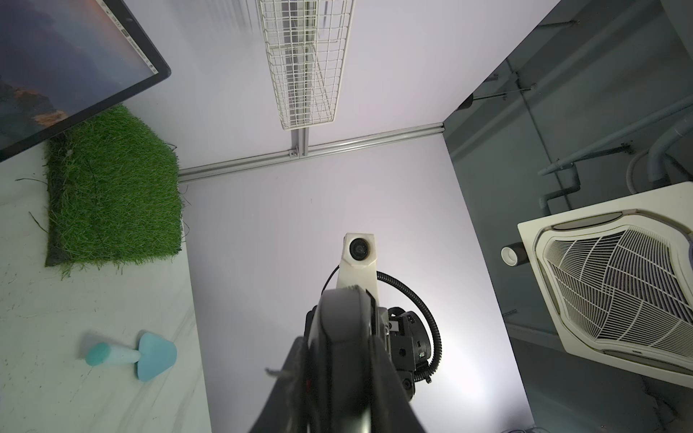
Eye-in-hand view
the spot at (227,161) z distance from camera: 79.0 cm
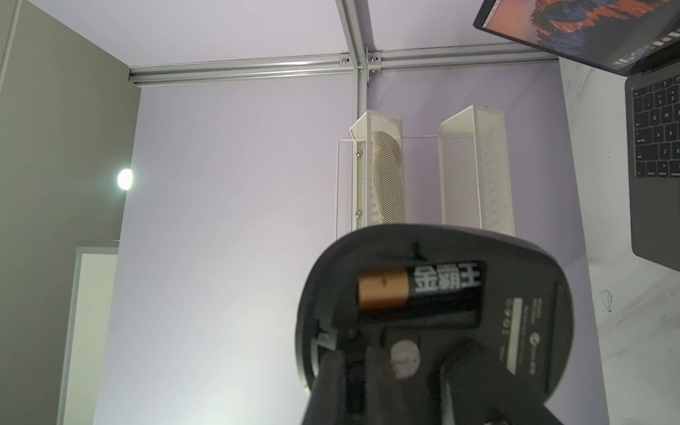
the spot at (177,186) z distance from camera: 79.8 cm
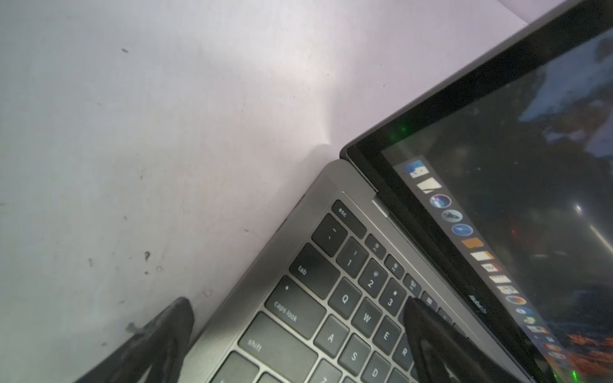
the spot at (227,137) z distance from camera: 10.3 cm
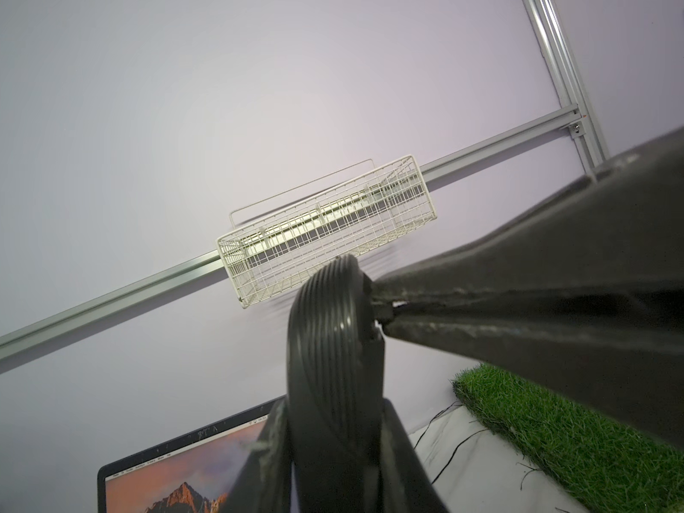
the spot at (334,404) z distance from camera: 6.7 cm
